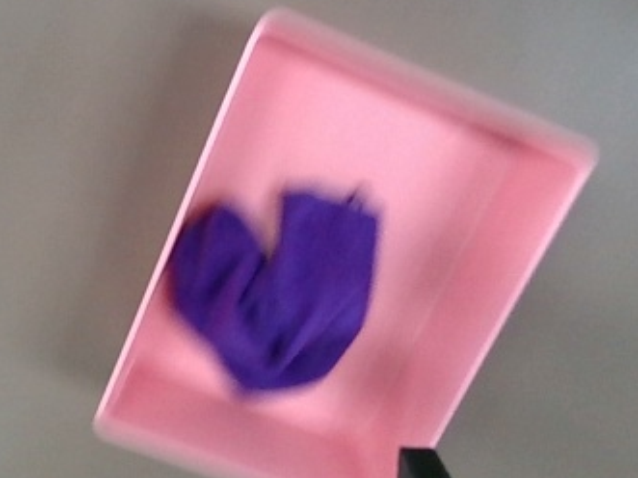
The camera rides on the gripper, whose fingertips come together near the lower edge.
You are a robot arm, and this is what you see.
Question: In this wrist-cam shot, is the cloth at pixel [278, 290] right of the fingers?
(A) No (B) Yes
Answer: (B) Yes

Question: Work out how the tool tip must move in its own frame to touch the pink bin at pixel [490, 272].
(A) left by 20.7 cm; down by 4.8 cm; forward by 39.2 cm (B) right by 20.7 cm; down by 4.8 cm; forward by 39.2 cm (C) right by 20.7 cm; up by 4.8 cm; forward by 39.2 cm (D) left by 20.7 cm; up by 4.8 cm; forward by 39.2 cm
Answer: (B) right by 20.7 cm; down by 4.8 cm; forward by 39.2 cm

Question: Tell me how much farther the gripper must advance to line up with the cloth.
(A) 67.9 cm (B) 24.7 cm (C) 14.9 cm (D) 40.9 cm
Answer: (D) 40.9 cm

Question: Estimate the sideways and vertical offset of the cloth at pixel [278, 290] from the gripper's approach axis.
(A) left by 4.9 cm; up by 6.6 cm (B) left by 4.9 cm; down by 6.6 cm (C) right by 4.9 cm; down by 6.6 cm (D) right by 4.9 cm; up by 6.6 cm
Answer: (C) right by 4.9 cm; down by 6.6 cm

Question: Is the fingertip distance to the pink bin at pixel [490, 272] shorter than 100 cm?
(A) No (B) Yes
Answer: (B) Yes

